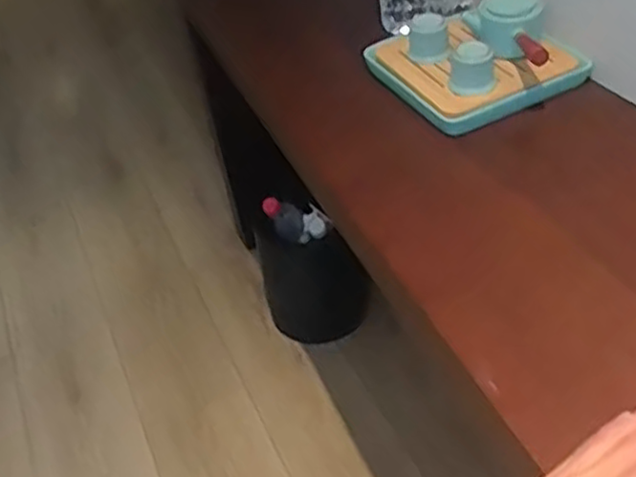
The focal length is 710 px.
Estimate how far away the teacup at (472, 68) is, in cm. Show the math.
Edges: (472, 39), (472, 95)
Actual span ≈ 6.4 cm
Span in pixels = 95 - 39 = 56 px
Distance from the camera = focal length * actual span / span in pixels = 710 * 6.4 / 56 = 81.1 cm
